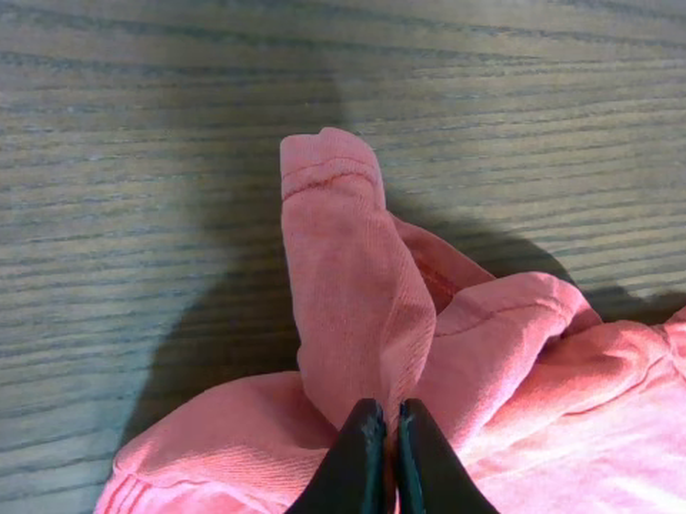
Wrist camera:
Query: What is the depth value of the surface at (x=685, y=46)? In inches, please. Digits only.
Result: 7.8
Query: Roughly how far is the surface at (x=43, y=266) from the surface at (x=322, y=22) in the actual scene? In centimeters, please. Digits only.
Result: 13.3
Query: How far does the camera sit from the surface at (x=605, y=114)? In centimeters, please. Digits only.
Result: 19.5
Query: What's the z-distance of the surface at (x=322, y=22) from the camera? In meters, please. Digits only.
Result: 0.176
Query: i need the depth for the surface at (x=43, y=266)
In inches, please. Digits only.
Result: 6.8
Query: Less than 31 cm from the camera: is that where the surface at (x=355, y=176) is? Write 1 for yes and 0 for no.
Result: 1
